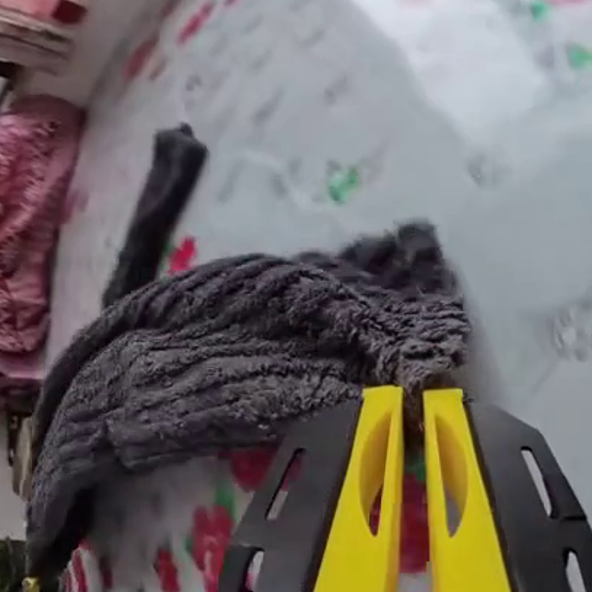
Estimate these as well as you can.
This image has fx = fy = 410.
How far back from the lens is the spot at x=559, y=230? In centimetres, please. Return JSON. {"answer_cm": 21.8}
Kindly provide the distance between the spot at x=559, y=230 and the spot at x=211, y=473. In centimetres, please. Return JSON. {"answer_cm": 40.1}
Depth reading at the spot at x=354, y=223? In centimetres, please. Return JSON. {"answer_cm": 34.4}
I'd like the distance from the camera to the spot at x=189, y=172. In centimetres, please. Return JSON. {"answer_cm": 59.3}
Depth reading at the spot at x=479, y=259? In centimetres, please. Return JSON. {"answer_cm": 25.3}
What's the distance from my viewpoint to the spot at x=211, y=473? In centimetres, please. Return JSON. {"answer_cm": 41.8}
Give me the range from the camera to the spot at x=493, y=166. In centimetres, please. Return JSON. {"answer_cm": 26.3}
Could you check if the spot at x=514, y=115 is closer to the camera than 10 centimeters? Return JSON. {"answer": false}
